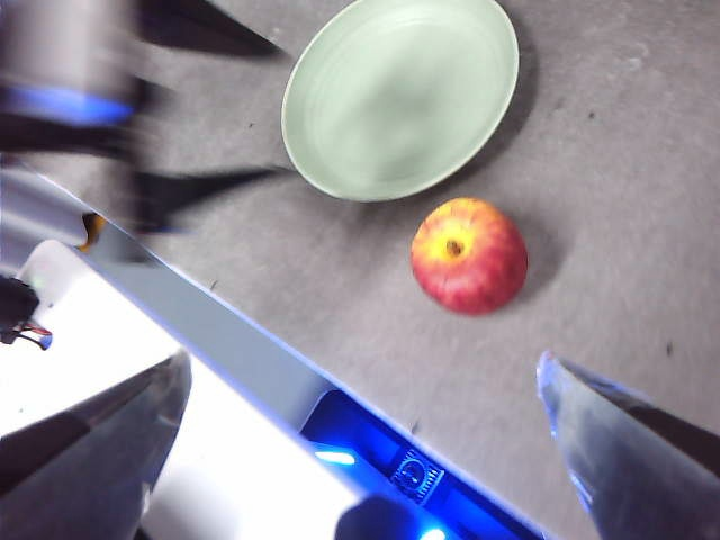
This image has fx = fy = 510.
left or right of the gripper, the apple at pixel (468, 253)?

right

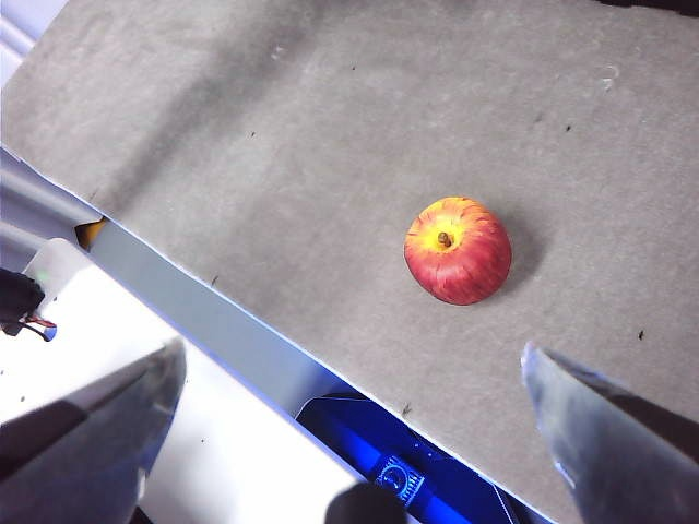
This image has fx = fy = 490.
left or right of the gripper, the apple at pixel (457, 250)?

right

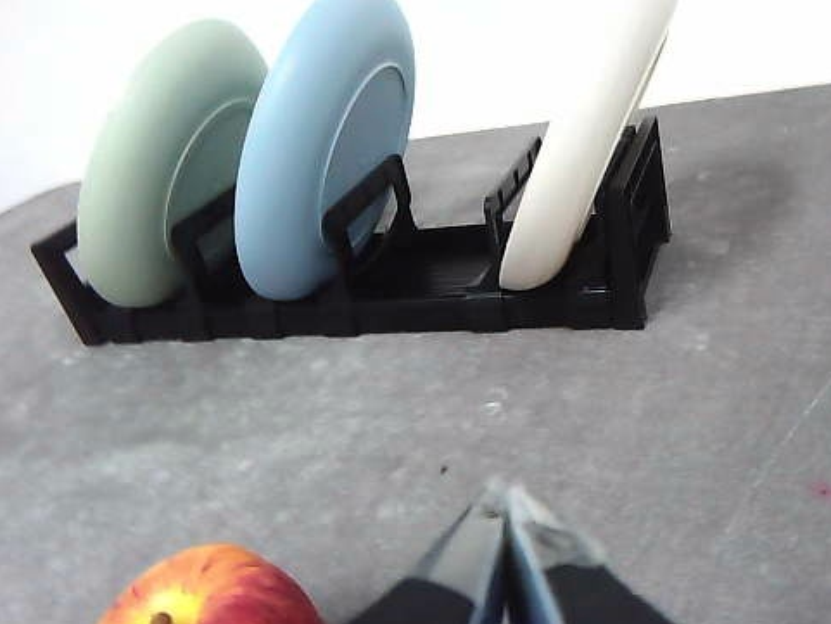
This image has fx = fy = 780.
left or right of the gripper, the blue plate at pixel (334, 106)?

left

